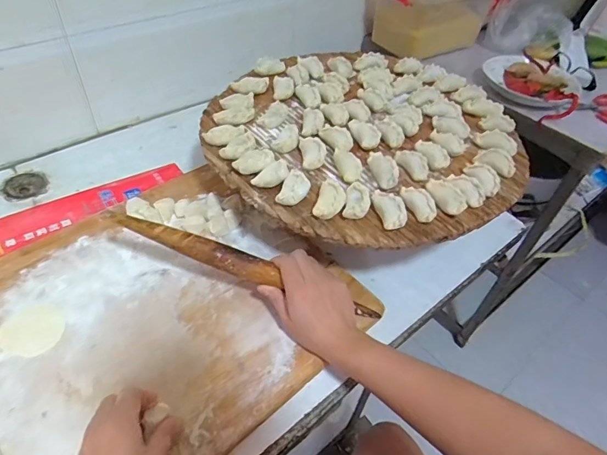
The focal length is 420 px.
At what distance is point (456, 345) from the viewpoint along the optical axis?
1.317 m

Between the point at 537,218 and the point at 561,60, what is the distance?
0.390m

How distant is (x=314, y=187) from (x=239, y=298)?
167 millimetres

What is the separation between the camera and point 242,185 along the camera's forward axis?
0.525 metres

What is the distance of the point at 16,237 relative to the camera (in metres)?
0.587

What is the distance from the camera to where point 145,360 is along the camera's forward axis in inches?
17.86

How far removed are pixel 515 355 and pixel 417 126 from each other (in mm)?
1099

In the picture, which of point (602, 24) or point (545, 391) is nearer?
point (602, 24)

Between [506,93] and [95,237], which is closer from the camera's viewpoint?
[95,237]

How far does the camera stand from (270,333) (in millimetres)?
491

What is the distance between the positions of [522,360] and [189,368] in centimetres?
129.6

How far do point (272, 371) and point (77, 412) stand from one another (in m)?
0.196

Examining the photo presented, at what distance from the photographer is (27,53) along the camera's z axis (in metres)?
0.640

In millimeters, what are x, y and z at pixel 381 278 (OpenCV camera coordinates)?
(107, 70, 577)

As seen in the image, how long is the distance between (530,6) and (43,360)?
123.5cm

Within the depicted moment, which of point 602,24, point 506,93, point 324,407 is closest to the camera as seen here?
point 324,407

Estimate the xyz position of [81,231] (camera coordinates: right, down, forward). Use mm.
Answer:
(-297, 5, 566)

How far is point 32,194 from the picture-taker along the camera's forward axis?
0.651m

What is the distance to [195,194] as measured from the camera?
0.638 m

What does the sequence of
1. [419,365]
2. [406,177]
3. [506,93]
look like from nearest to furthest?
[419,365]
[406,177]
[506,93]

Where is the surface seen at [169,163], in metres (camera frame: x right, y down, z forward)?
(-0.226, -0.108, 0.715)

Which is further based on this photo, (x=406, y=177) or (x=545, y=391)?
(x=545, y=391)

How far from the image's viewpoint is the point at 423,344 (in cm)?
128.1
